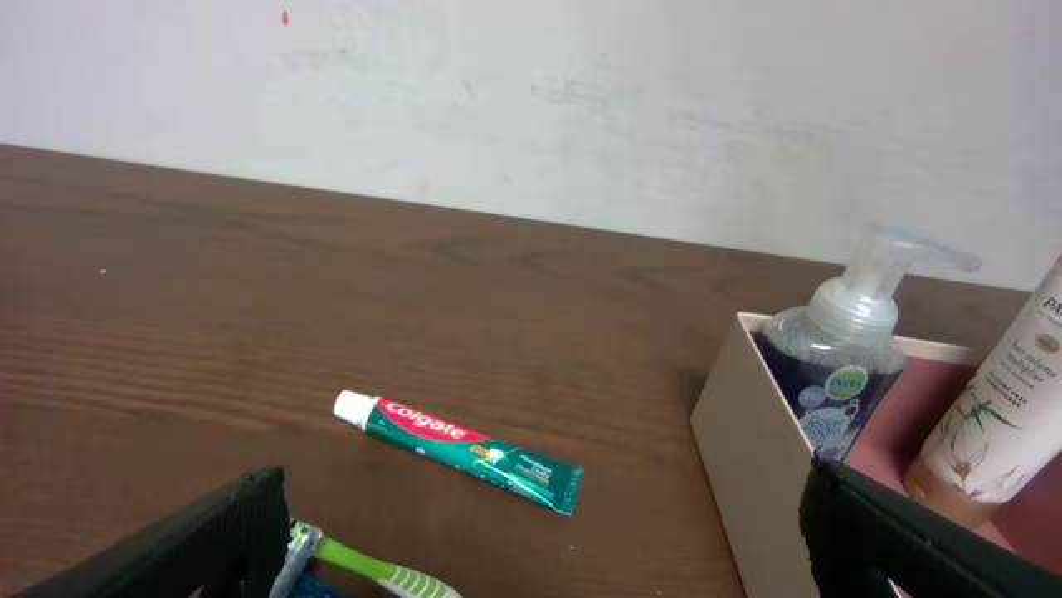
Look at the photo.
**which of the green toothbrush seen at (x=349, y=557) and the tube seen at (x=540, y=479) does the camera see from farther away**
The tube

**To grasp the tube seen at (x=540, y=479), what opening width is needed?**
0.9 inches

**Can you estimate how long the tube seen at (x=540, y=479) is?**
5.8 inches

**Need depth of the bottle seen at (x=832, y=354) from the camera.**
11.2 inches

